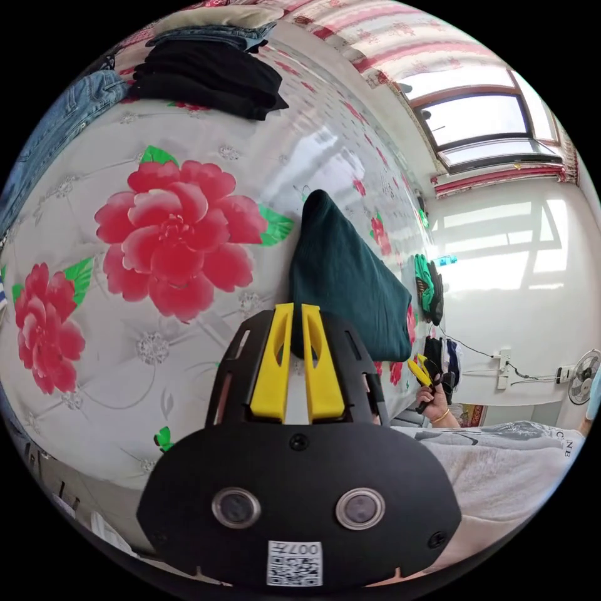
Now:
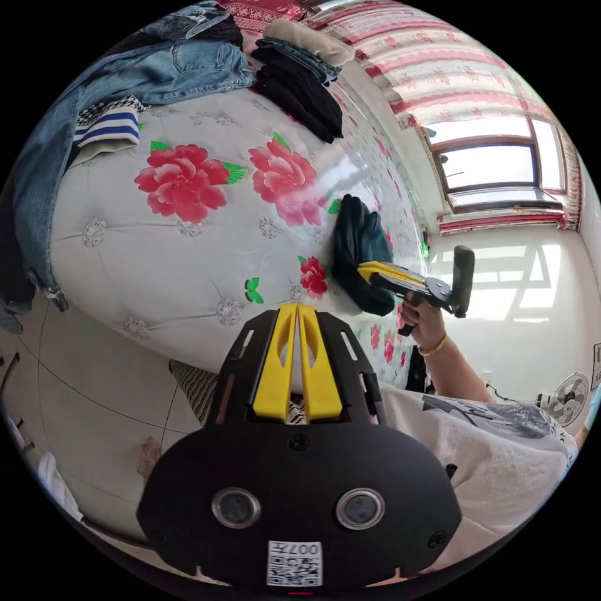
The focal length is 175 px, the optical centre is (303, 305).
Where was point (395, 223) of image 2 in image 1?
[386, 200]
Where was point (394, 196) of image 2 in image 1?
[378, 165]
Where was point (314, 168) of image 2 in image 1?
[231, 173]
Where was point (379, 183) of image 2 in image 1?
[356, 154]
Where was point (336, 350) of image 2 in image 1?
on the gripper
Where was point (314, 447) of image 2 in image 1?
on the gripper
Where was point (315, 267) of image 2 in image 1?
hidden
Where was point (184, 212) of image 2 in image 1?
[61, 381]
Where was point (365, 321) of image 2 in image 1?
hidden
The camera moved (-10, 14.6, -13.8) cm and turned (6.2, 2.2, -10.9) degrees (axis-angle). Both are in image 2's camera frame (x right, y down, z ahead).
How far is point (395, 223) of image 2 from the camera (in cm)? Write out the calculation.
Match in image 1: (386, 200)
Lens distortion: too large to triangulate
Estimated depth ≈ 81.9 cm
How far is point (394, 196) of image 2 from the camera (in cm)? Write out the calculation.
Match in image 1: (378, 165)
Lens distortion: too large to triangulate
Estimated depth ≈ 89.2 cm
